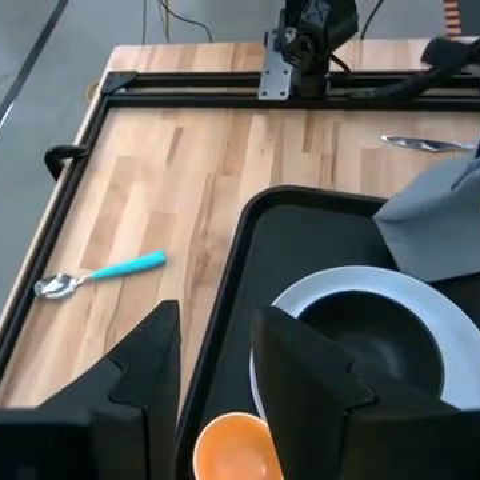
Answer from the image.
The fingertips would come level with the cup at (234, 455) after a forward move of 23 cm.
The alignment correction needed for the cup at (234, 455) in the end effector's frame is 5 cm to the right and 28 cm down.
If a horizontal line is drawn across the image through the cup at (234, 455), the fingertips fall above it.
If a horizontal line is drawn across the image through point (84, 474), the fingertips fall above it.
